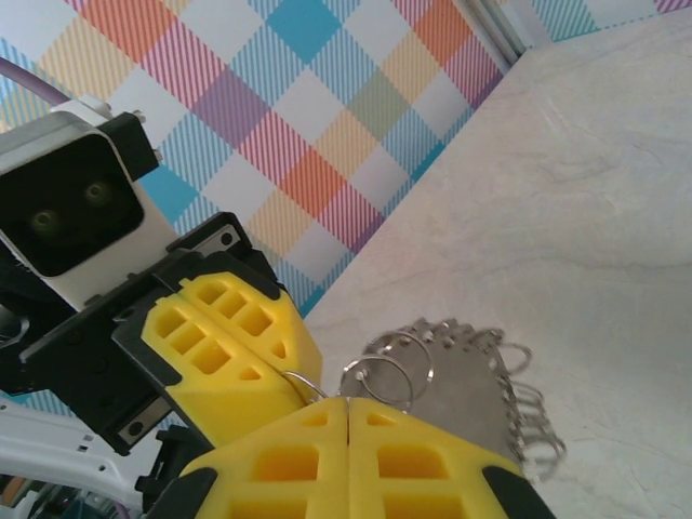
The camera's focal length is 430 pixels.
**Need depth of the surface at [215, 76] from the camera. I need it in cm. Number only.**
63.0

**The surface at [571, 27] to the surface at [297, 400], how far (cm)? Number only.**
75.2

**Find the depth of the surface at [589, 65]. I need it in cm. Number only.**
56.4

**Tell me if the surface at [173, 69] is beyond 100 cm from the camera.**
no

**what is distance between the surface at [589, 65] and the surface at [173, 69]
I need it in cm. Number only.**
57.7

